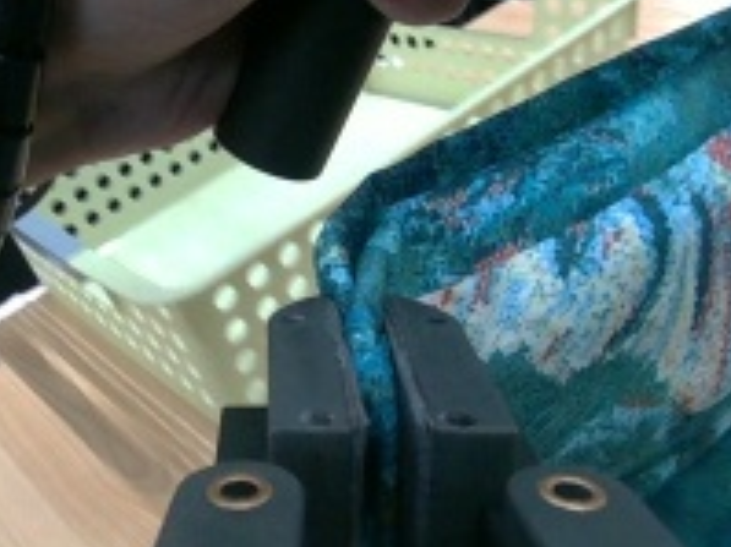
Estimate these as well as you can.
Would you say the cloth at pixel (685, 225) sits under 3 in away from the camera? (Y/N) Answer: N
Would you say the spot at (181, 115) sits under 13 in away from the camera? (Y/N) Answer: Y
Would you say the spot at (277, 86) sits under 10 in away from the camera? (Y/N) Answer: Y
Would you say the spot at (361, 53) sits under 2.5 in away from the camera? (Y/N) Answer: N
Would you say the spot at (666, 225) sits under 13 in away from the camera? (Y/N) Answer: Y
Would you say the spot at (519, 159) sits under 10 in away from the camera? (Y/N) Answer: Y
